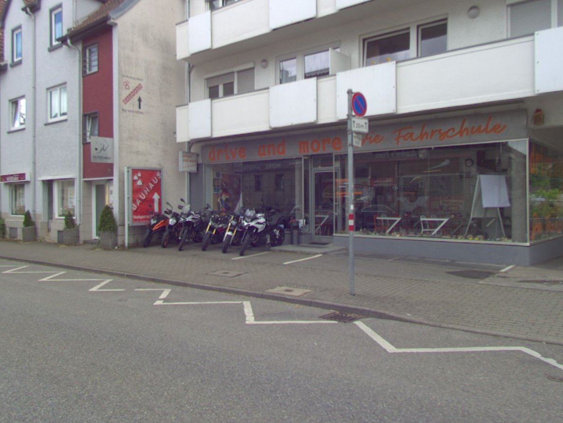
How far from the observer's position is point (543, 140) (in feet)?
37.8

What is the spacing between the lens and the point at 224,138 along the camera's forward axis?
50.9ft

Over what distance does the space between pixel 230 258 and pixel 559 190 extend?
10247 mm

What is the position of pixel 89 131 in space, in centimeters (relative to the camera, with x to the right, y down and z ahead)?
(-693, -281, 1663)

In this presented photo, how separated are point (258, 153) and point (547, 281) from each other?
8682mm

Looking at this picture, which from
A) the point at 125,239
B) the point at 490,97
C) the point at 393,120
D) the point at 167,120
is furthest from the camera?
the point at 167,120

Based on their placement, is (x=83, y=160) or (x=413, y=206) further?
(x=413, y=206)

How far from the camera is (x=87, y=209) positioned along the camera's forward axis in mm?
16785

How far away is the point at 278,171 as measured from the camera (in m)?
20.6

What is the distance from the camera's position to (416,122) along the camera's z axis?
1184cm

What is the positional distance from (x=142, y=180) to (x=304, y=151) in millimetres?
5441

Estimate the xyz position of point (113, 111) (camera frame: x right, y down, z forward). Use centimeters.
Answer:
(-551, -320, 1514)

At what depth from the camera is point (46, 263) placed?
515 inches

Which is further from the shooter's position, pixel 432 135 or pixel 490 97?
pixel 432 135

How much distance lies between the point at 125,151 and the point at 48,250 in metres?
4.41

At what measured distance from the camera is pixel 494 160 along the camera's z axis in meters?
16.3

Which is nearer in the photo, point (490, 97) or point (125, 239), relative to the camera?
point (490, 97)

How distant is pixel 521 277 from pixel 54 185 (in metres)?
15.8

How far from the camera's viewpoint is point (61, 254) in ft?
47.7

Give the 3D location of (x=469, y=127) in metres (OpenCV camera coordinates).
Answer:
(4.27, -1.88, 11.13)

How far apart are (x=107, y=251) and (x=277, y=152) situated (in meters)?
6.16

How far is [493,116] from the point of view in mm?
10808

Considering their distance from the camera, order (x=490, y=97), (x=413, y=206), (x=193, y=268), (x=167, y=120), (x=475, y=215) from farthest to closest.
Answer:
1. (x=413, y=206)
2. (x=167, y=120)
3. (x=475, y=215)
4. (x=193, y=268)
5. (x=490, y=97)
